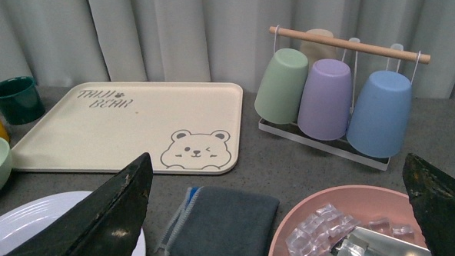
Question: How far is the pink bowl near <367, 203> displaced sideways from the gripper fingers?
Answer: The left/right displacement of the pink bowl near <367, 203> relative to the tool tip is 0.123m right.

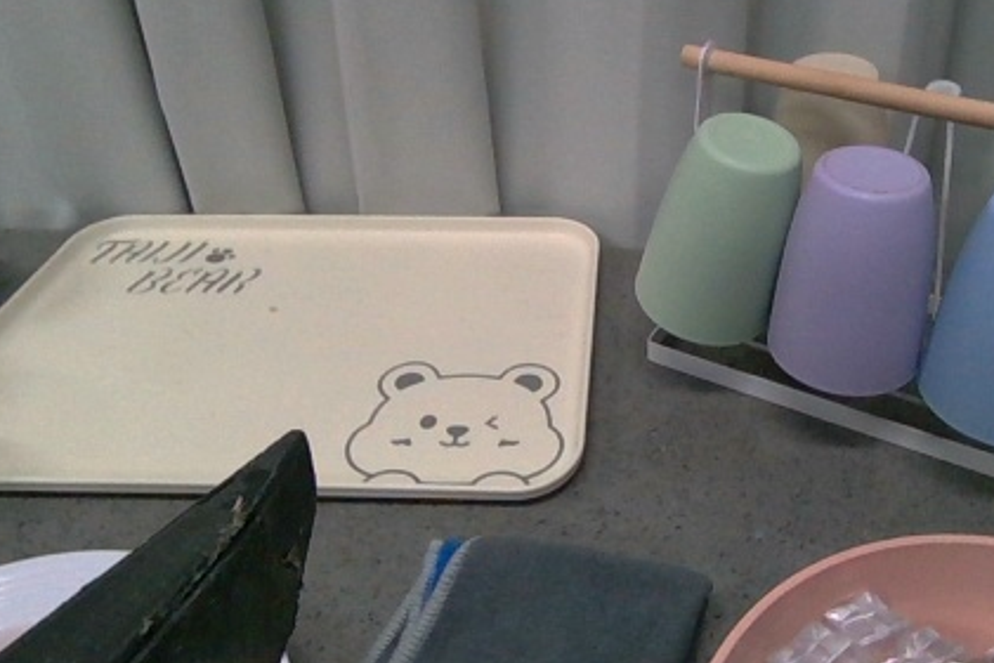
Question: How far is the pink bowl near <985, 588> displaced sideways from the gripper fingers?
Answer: The left/right displacement of the pink bowl near <985, 588> relative to the tool tip is 0.125m right.

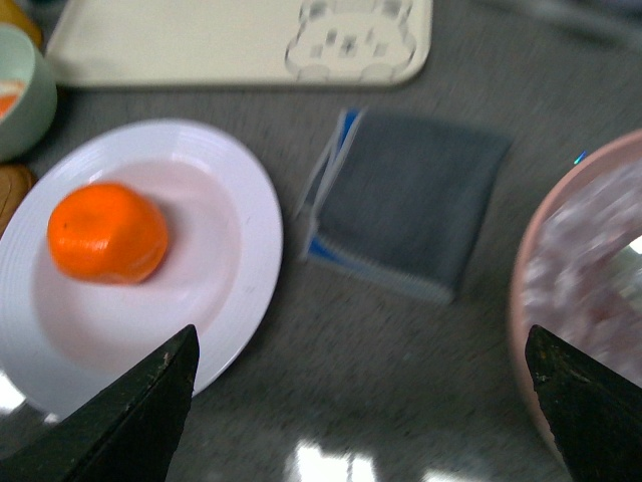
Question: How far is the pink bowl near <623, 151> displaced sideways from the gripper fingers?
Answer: The left/right displacement of the pink bowl near <623, 151> relative to the tool tip is 0.134m right.

